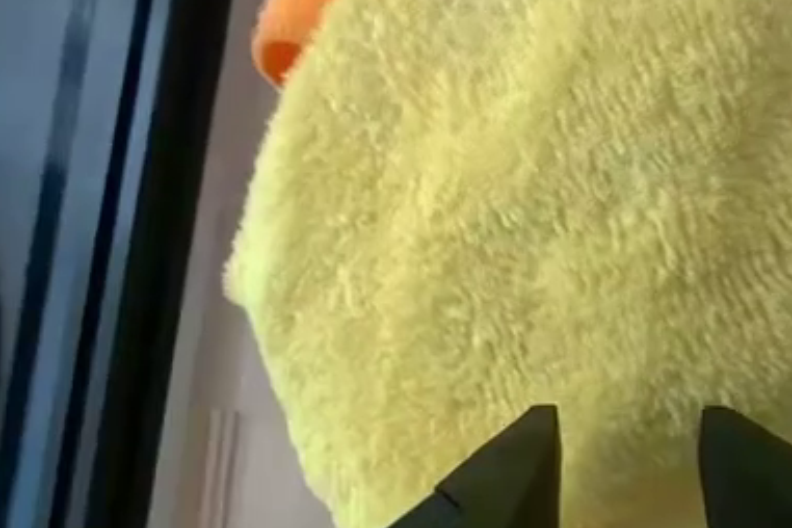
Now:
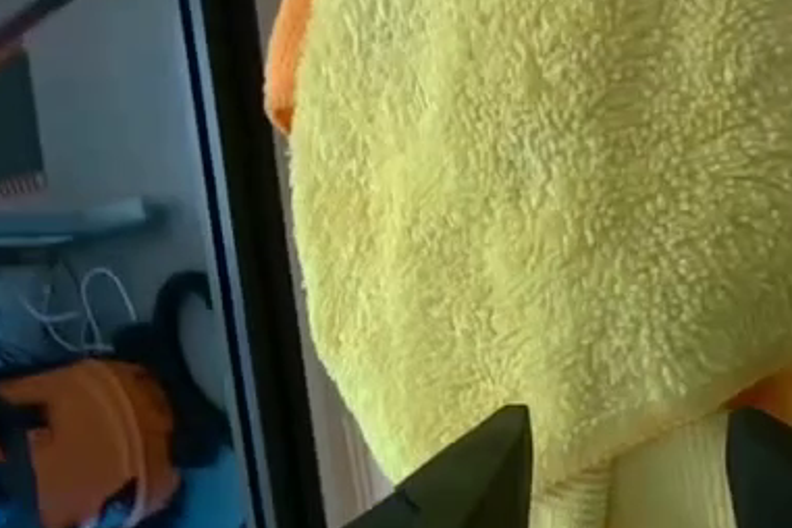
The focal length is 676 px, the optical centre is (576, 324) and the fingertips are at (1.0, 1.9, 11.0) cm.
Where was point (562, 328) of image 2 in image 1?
[629, 363]
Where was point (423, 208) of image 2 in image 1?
[470, 196]
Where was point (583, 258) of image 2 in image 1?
[674, 295]
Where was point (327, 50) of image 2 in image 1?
out of view
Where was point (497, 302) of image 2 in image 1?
[545, 319]
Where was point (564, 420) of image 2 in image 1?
[600, 465]
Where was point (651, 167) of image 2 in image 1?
[767, 224]
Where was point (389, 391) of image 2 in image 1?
[360, 391]
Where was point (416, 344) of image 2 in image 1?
[413, 343]
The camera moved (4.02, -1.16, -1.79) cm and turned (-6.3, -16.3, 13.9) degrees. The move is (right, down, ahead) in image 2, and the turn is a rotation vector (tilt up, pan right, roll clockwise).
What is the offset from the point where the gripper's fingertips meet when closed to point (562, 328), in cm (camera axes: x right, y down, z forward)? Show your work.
Match in image 1: (629, 363)
Lens distortion: small
Without the rotation = (629, 363) rotated by (6.3, 16.3, -13.9) degrees = (830, 250)
Parallax in x = 830 - 562 = 268 px
Pixels from centre = 830 - 576 = 254 px
Depth = (focal length × move right - pixels from centre × move ahead) / parallax = (676 × 4.02 - 254 × (-1.79)) / 268 = (2717.52 - (-454.66)) / 268 = 3172.18 / 268 = 11.8 cm
Right of the camera = (x - centre x) × depth / focal length = (562 - 576) × 11.8 / 676 = -0.2 cm
Down from the camera = (y - centre y) × depth / focal length = (328 - 324) × 11.8 / 676 = 0.1 cm
From the fingertips = (right, down, depth) - fingertips = (-0.2, 0.1, 11.8) - (1.0, 1.9, 11.0) = (-1.2, -1.8, 0.8) cm
If I closed now, would that point be between the fingertips? no
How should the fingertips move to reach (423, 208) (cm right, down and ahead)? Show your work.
Match in image 1: (470, 196)
Lens distortion: small
Without the rotation = (470, 196) rotated by (6.3, 16.3, -13.9) degrees = (624, 126)
Parallax in x = 624 - 423 = 201 px
Pixels from centre = 624 - 576 = 48 px
Depth = (focal length × move right - pixels from centre × move ahead) / parallax = (676 × 4.02 - 48 × (-1.79)) / 201 = (2717.52 - (-85.92)) / 201 = 2803.44 / 201 = 13.9 cm
Right of the camera = (x - centre x) × depth / focal length = (423 - 576) × 13.9 / 676 = -3.1 cm
Down from the camera = (y - centre y) × depth / focal length = (208 - 324) × 13.9 / 676 = -2.4 cm
From the fingertips = (right, down, depth) - fingertips = (-3.1, -2.4, 13.9) - (1.0, 1.9, 11.0) = (-4.1, -4.3, 2.9) cm
If I closed now, would that point be between the fingertips? no
